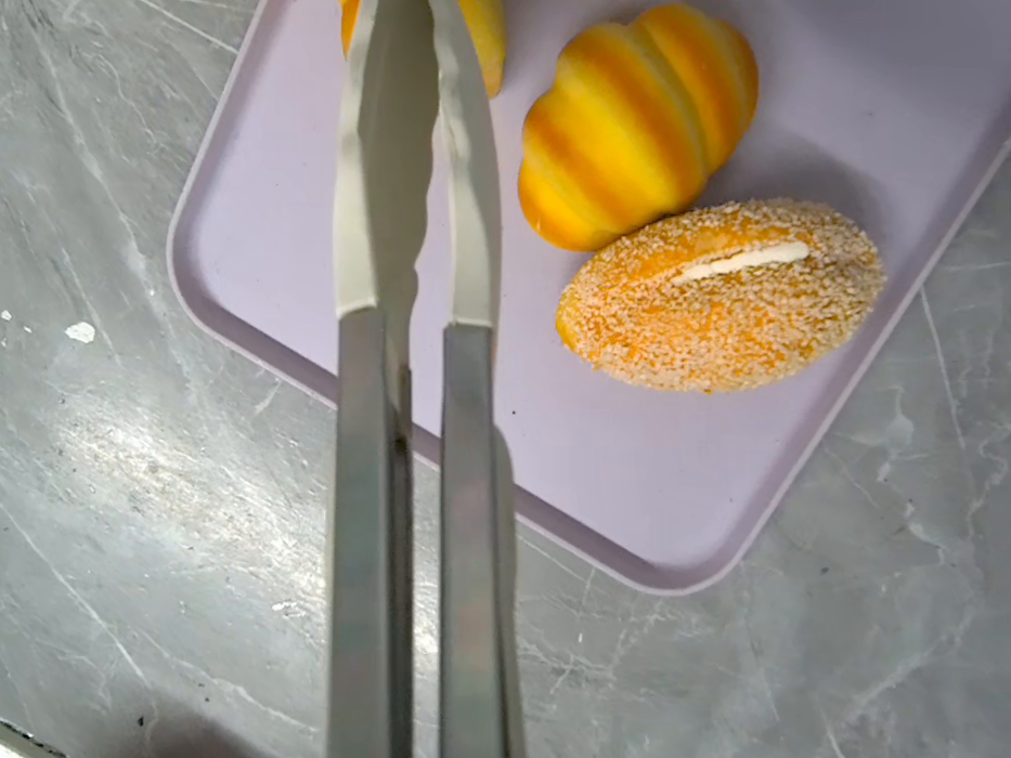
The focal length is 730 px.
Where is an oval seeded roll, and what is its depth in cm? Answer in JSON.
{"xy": [710, 304], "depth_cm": 24.4}
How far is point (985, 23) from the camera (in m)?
0.267
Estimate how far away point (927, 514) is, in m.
0.301
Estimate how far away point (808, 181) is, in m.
0.282
